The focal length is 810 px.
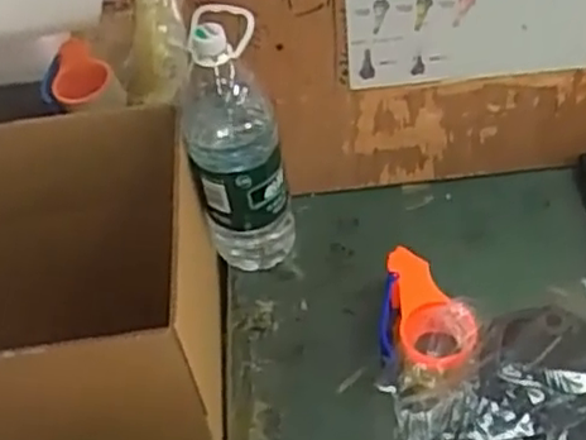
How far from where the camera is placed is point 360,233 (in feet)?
3.285

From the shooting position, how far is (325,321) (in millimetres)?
926

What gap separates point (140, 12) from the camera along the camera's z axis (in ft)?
3.592

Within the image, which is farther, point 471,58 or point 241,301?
point 241,301

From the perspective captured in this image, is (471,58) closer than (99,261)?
Yes

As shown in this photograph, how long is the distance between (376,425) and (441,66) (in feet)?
1.256

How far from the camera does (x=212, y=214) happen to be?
35.59 inches

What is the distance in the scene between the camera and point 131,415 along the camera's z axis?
2.367 ft

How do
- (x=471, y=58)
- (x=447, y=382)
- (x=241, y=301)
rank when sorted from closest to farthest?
1. (x=447, y=382)
2. (x=471, y=58)
3. (x=241, y=301)

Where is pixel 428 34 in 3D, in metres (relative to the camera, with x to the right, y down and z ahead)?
(0.141, -0.192, 0.832)

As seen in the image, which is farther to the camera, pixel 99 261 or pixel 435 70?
pixel 99 261

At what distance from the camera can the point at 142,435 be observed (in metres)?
0.743

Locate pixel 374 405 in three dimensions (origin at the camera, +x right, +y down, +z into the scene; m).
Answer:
(0.085, 0.191, 0.846)

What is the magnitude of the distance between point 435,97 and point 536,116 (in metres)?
0.125

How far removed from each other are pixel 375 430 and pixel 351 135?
335 millimetres

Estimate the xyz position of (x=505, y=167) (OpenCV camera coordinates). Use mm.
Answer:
(263, -65, 993)

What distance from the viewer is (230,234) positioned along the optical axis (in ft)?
3.054

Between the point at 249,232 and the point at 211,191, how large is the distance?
80 millimetres

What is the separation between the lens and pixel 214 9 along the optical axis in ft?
2.611

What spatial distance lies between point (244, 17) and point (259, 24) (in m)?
0.038

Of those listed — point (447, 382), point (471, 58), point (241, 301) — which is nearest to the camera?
point (447, 382)

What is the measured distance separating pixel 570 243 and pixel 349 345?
1.010ft

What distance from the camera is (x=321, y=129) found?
94.4cm
